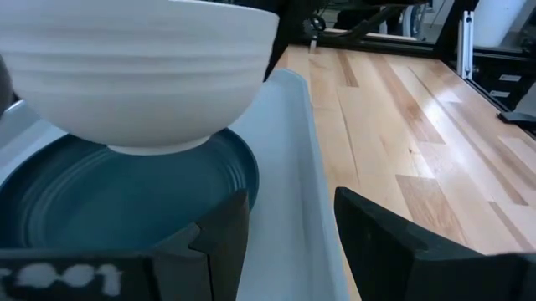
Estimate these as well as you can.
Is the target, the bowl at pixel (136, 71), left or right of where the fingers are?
left
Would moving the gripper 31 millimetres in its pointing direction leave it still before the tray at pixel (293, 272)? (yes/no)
yes
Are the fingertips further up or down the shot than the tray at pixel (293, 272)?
up
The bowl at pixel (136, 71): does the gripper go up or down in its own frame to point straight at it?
up
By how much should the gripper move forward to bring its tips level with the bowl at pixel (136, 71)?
10 millimetres
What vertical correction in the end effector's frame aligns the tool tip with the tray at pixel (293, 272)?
down 99 millimetres
